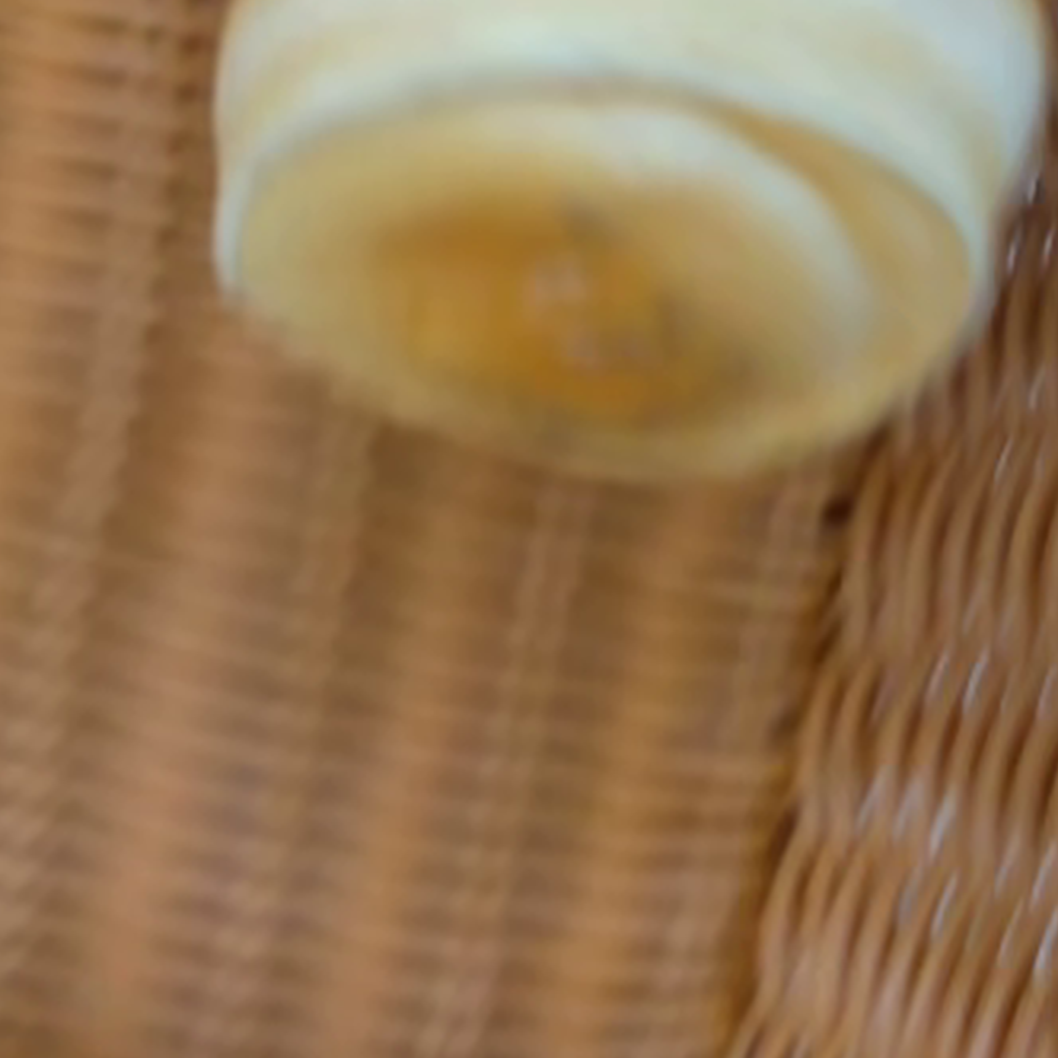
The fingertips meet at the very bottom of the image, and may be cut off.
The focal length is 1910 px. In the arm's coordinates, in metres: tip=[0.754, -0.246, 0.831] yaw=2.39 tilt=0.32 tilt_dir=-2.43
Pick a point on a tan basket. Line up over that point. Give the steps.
Tan basket: pixel (192, 820)
Going straight down, the gripper lands at: (332, 719)
Offset right in the image ≈ -0.016 m
Offset up in the image ≈ -0.012 m
Image right, in the arm's axes = (cos(yaw), sin(yaw)) = (cos(2.39), sin(2.39)) = (-0.731, 0.683)
Image up, in the arm's axes = (-sin(yaw), cos(yaw)) = (-0.683, -0.731)
Move = offset right · image right + offset up · image up = -0.016 · (-0.731, 0.683) + (-0.012) · (-0.683, -0.731) = (0.020, -0.002) m
Target = tip + move = (0.754, -0.246) + (0.020, -0.002) = (0.774, -0.248) m
Distance to move = √(0.020² + (-0.002)²) = 0.02010 m
Lined up to begin with (within 0.02 m)? 0.02010 ≥ 0.02, so no
